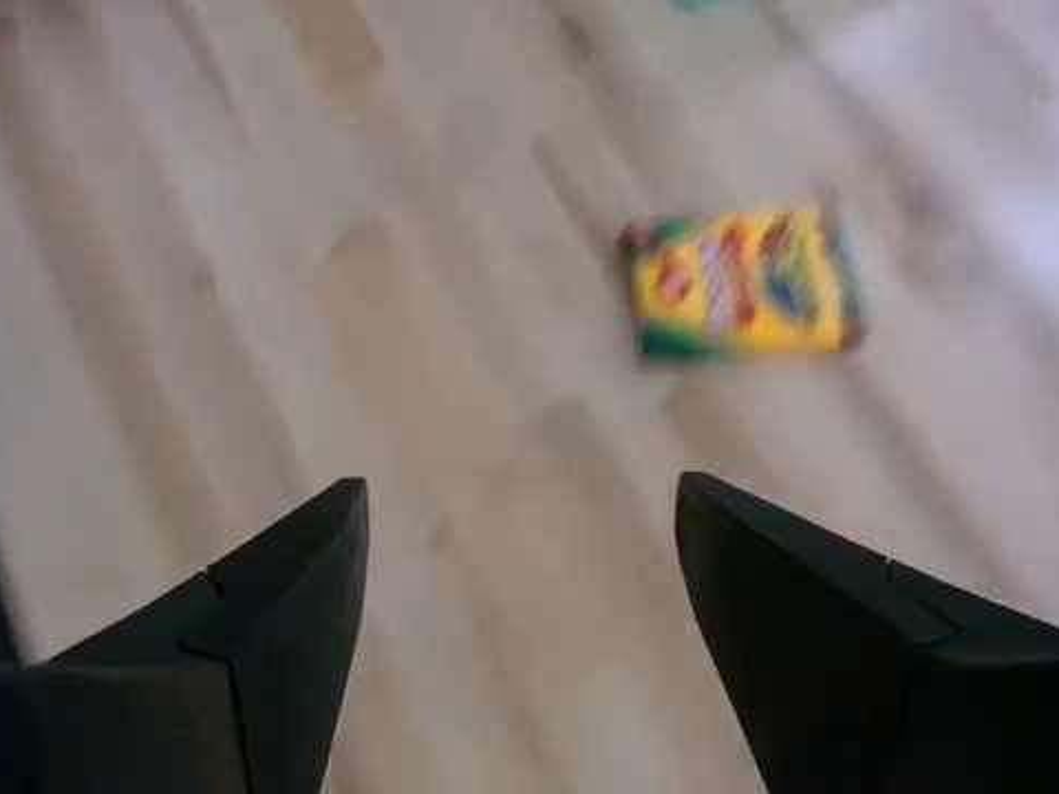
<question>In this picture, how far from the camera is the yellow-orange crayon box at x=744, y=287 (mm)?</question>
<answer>The depth is 350 millimeters.</answer>
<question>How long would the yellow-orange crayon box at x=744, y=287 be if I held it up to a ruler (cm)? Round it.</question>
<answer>Probably 11 centimeters.</answer>
